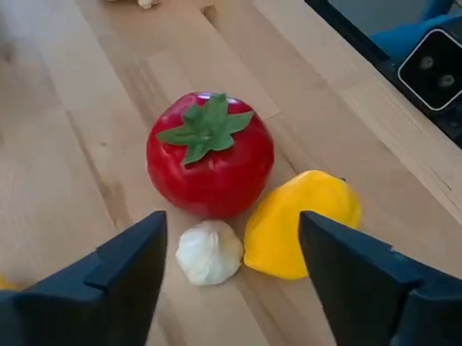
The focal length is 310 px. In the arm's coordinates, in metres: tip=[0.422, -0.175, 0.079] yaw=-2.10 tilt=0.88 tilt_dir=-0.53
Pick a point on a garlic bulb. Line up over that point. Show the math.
Garlic bulb: at (209, 253)
Going straight down, the gripper lands at: (226, 272)
Gap right in the picture ≈ -0.009 m
Gap up in the picture ≈ 0.009 m
Picture right, in the arm's axes = (cos(yaw), sin(yaw)) = (cos(-2.10), sin(-2.10)) = (-0.505, -0.863)
Picture up, in the arm's axes = (-sin(yaw), cos(yaw)) = (0.863, -0.505)
Move = gap right × picture right + gap up × picture up = -0.009 × (-0.505, -0.863) + 0.009 × (0.863, -0.505) = (0.012, 0.003) m
Target = tip + move = (0.422, -0.175) + (0.012, 0.003) = (0.434, -0.172) m
Distance to move = √(0.012² + 0.003²) = 0.012 m
Already lined up (within 0.02 m)? 0.012 < 0.02, so yes
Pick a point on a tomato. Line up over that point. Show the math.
Tomato: at (209, 144)
Going straight down, the gripper lands at: (226, 272)
Gap right in the picture ≈ -0.009 m
Gap up in the picture ≈ 0.047 m
Picture right, in the arm's axes = (cos(yaw), sin(yaw)) = (cos(-2.10), sin(-2.10)) = (-0.505, -0.863)
Picture up, in the arm's axes = (-sin(yaw), cos(yaw)) = (0.863, -0.505)
Move = gap right × picture right + gap up × picture up = -0.009 × (-0.505, -0.863) + 0.047 × (0.863, -0.505) = (0.045, -0.016) m
Target = tip + move = (0.422, -0.175) + (0.045, -0.016) = (0.467, -0.191) m
Distance to move = √(0.045² + (-0.016)²) = 0.048 m
Already lined up (within 0.02 m)? 0.048 ≥ 0.02, so no
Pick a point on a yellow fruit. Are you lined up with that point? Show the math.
Yellow fruit: at (316, 192)
Going straight down, the gripper lands at: (226, 272)
Gap right in the picture ≈ 0.044 m
Gap up in the picture ≈ 0.032 m
Picture right, in the arm's axes = (cos(yaw), sin(yaw)) = (cos(-2.10), sin(-2.10)) = (-0.505, -0.863)
Picture up, in the arm's axes = (-sin(yaw), cos(yaw)) = (0.863, -0.505)
Move = gap right × picture right + gap up × picture up = 0.044 × (-0.505, -0.863) + 0.032 × (0.863, -0.505) = (0.005, -0.054) m
Target = tip + move = (0.422, -0.175) + (0.005, -0.054) = (0.427, -0.229) m
Distance to move = √(0.005² + (-0.054)²) = 0.054 m
Lined up (within 0.02 m)? 0.054 ≥ 0.02, so no
